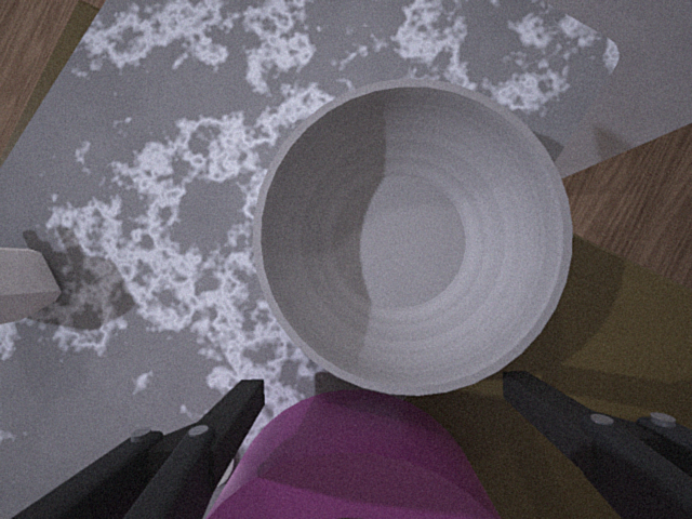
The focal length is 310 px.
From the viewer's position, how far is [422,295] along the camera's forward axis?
13.8cm

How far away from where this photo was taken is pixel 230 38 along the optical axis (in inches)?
5.82

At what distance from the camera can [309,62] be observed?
5.75 inches

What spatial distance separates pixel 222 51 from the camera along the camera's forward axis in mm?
148

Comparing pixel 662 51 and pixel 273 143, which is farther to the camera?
pixel 662 51

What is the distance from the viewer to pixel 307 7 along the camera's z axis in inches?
5.77

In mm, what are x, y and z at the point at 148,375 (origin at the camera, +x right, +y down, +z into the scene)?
(-92, 54, 146)

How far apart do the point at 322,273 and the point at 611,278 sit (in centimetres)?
12.8

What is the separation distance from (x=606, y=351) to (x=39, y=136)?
28.2cm

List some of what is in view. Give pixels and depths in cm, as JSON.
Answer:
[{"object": "bowl", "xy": [412, 237], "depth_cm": 13.8}]

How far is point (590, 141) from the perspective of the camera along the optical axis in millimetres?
580

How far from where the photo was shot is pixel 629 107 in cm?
47.5

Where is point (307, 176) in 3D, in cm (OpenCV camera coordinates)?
(-1.5, -3.3, 12.6)

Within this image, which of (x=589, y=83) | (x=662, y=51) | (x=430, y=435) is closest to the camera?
(x=430, y=435)

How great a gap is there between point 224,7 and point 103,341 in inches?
6.62

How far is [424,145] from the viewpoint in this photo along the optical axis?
0.428 feet

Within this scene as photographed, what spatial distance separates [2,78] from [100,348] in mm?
1487

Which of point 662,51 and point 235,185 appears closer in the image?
point 235,185
